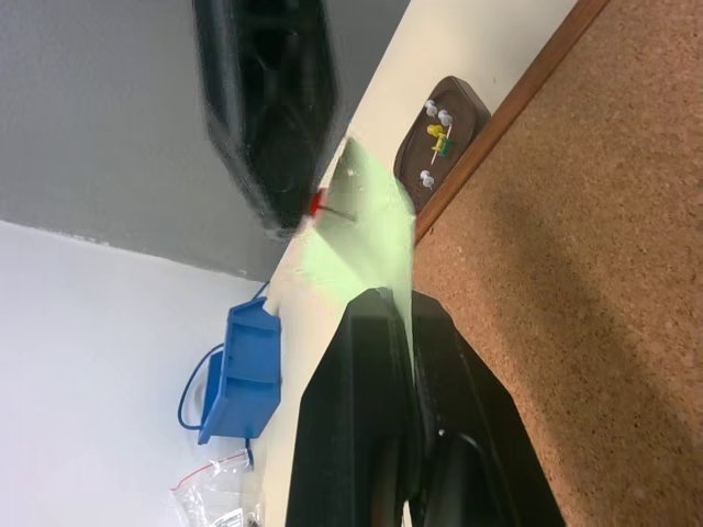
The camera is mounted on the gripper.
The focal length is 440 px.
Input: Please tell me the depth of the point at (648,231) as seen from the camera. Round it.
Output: 15 cm
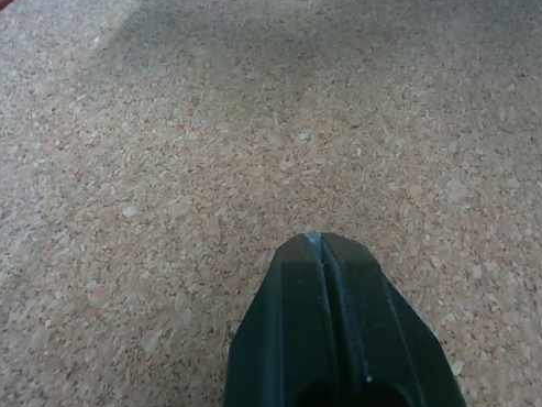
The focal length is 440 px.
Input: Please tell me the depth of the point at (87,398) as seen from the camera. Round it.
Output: 9 cm
